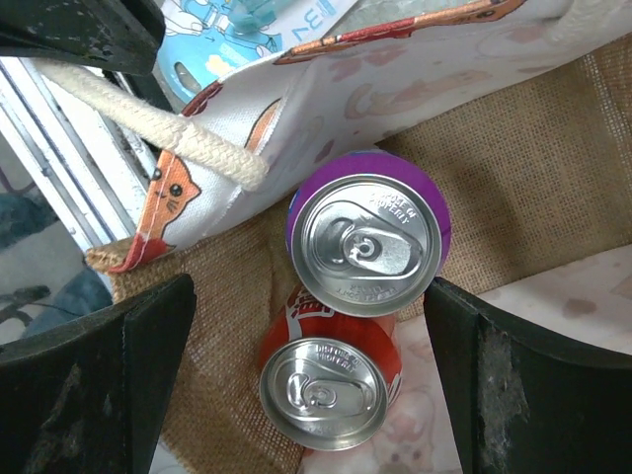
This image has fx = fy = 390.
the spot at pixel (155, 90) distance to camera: 246 mm
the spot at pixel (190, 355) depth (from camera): 147 mm
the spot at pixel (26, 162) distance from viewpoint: 267 mm
